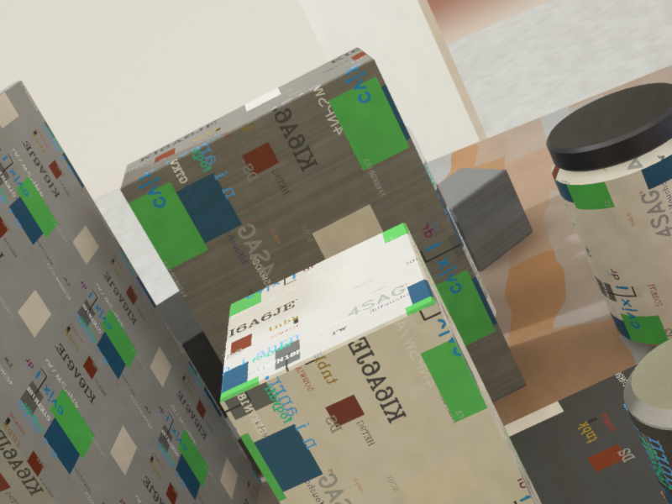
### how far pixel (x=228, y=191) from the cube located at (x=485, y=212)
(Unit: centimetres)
29.2

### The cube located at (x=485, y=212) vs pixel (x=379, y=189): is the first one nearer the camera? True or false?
false

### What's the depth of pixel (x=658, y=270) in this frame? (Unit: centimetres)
56.4

